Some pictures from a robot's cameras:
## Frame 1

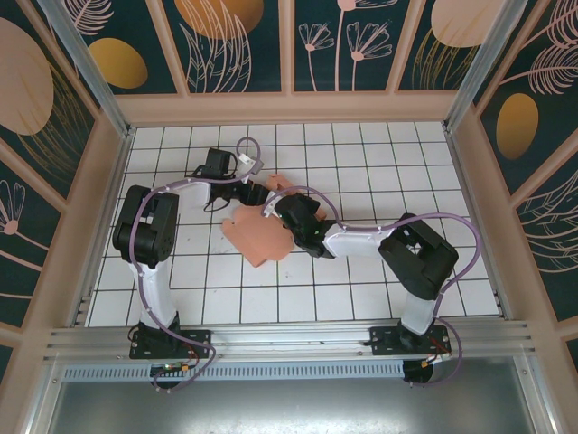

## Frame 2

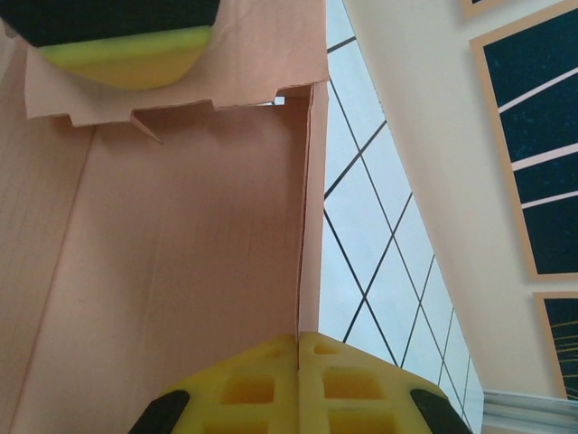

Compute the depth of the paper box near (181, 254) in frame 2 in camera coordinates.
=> Roughly 0.131 m
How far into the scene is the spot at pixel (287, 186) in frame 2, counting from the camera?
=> Roughly 0.130 m
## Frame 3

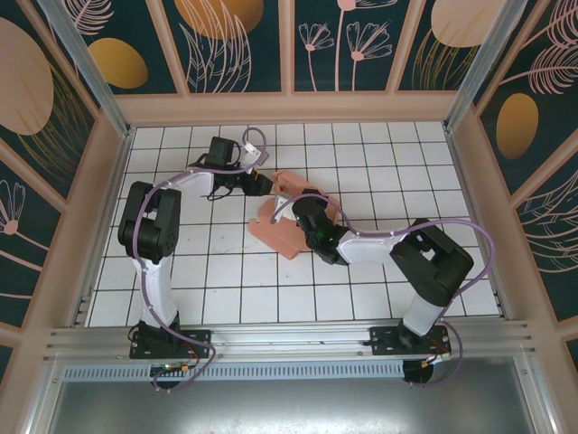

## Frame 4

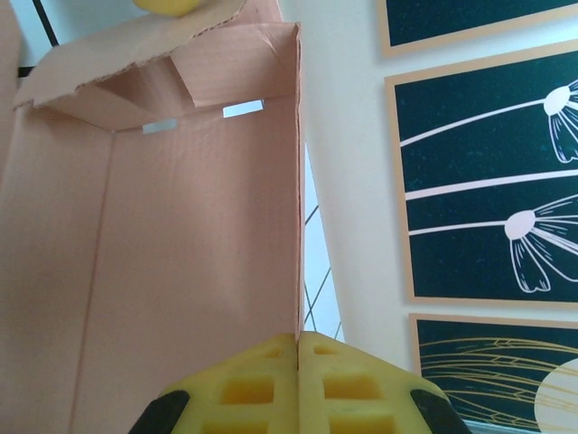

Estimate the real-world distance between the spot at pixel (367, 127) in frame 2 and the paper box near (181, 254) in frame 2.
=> Roughly 0.304 m
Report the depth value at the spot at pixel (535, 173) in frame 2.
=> Roughly 0.415 m
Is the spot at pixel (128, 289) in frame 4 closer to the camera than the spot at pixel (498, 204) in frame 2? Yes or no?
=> Yes
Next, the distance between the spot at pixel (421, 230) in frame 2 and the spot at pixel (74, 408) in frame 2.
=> Roughly 0.428 m
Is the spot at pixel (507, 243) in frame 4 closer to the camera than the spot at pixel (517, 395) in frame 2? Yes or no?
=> Yes
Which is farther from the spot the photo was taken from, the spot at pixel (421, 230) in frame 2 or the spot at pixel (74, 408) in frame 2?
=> The spot at pixel (421, 230) in frame 2
